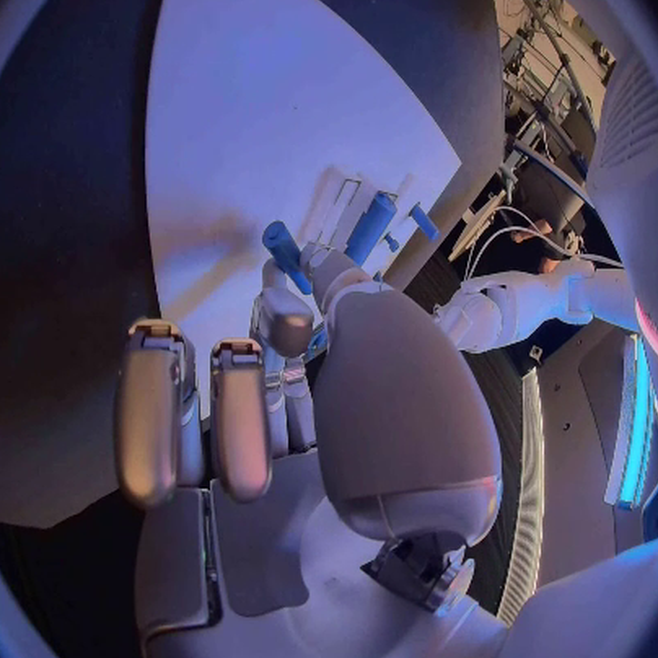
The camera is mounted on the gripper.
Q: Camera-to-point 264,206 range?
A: 11.7 cm
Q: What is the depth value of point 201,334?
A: 15.9 cm
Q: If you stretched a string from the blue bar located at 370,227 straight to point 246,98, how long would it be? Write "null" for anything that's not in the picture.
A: 12.4 cm
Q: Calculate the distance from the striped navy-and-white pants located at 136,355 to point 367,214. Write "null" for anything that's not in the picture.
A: null
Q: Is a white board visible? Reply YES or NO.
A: YES
